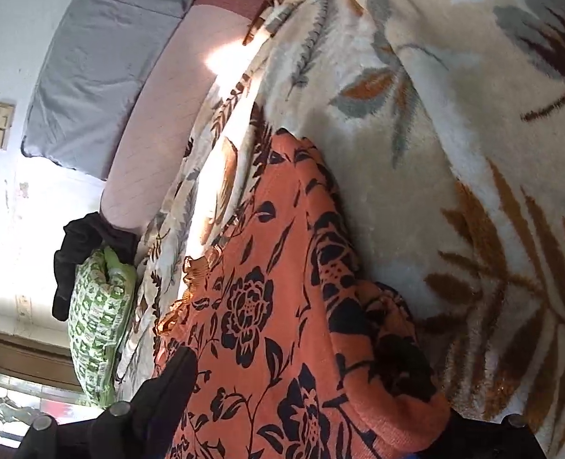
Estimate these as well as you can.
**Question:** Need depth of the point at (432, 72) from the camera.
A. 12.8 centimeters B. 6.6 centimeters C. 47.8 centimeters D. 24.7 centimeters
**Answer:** A

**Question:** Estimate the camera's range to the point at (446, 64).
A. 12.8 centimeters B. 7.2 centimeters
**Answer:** A

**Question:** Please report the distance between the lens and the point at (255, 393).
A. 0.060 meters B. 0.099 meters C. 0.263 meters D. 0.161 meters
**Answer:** D

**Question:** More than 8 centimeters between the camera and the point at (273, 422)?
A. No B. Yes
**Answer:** B

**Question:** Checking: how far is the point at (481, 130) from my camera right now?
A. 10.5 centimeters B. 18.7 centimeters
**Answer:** A

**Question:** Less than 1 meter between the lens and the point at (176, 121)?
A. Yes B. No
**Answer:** A

